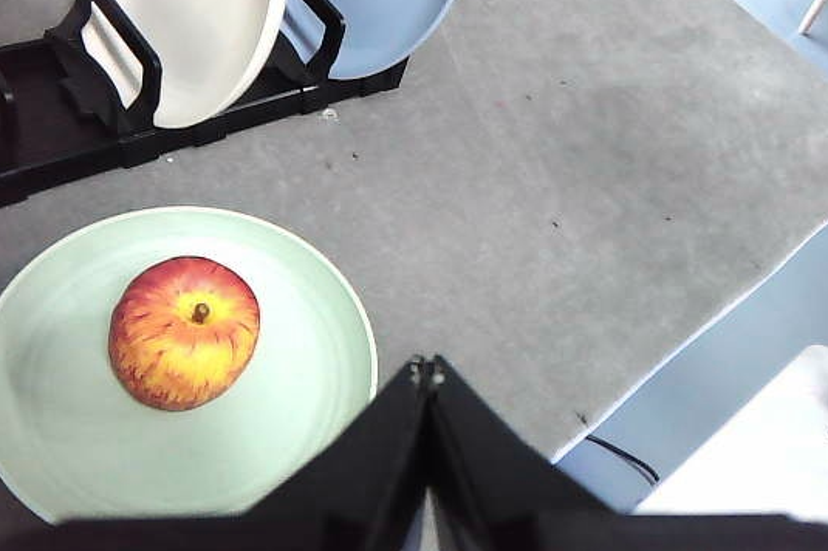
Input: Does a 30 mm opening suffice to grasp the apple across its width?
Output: Nope.
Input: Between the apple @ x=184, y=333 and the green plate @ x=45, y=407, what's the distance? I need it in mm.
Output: About 89 mm apart.
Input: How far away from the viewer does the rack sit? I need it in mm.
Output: Its depth is about 386 mm.
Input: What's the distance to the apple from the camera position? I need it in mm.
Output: The camera is 331 mm from the apple.
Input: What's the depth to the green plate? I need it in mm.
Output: 353 mm or so.
